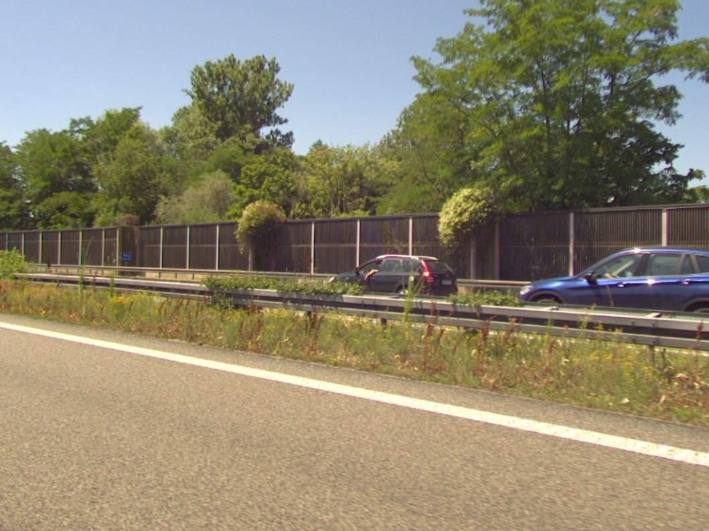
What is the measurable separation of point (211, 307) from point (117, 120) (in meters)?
63.1

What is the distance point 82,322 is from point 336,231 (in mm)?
26232

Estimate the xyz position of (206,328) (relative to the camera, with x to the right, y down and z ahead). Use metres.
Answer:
(-2.49, 1.02, 11.29)

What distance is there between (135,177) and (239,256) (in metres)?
23.0

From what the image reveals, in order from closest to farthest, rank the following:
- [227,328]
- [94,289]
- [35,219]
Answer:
[227,328] < [94,289] < [35,219]

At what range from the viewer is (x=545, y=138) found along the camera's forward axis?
31.5 meters

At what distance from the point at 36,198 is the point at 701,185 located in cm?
6022

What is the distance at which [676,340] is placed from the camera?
23.5ft

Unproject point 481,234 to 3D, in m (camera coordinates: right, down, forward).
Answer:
(6.12, -1.47, 32.07)

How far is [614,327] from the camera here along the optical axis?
7544mm

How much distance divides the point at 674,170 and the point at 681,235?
10.3 m

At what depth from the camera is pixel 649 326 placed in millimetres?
7339

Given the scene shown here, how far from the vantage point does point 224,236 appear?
44.3 m

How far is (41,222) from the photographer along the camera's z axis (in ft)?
227

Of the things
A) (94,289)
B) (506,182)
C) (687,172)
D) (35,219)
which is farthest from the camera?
(35,219)

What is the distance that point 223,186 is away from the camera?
182 feet

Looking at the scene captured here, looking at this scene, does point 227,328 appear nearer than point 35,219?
Yes

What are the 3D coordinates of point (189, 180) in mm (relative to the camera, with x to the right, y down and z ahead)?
(-17188, -8673, 69424)

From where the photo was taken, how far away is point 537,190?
30.2 metres

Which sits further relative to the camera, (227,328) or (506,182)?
(506,182)

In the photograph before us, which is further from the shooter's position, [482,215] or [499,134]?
[499,134]

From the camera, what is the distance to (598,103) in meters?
30.1

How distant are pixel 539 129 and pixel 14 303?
71.3 ft
